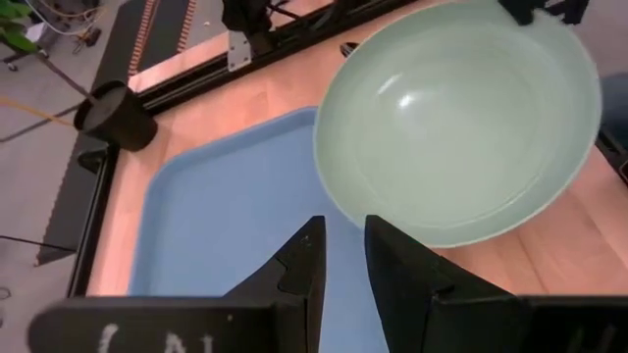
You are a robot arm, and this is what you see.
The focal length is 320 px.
(1) For alignment with the tray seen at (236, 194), would you move the gripper left or right?
Solution: left
(2) How much distance separates the camera from the tray?
Solution: ~0.480 metres
